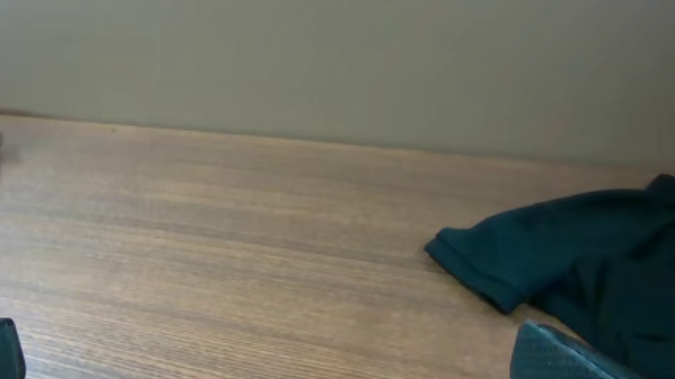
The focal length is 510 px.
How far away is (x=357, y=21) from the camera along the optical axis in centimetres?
56.7

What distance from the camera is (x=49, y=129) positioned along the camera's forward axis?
64.2cm

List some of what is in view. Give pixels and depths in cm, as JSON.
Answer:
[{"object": "plain beige wall", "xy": [284, 3], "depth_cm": 56.7}]

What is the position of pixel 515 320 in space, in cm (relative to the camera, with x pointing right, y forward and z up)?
(12.3, 38.0, -9.1)

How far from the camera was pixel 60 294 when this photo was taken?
37.0 centimetres

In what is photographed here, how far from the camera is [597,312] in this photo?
0.377 metres

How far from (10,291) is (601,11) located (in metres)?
0.600

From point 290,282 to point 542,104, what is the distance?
1.193 ft

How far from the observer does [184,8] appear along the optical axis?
58.4 cm

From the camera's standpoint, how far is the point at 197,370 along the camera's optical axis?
0.321m

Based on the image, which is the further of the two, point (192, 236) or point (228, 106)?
point (228, 106)

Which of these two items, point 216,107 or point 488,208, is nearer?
point 488,208

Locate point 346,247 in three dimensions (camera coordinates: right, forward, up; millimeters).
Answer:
(7, 447, -49)

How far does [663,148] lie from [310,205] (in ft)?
1.304

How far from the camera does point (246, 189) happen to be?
528 mm

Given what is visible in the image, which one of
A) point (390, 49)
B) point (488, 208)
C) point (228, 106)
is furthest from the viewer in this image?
point (228, 106)

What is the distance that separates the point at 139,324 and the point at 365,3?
1.317 ft

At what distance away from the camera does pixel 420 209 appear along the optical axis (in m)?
0.507
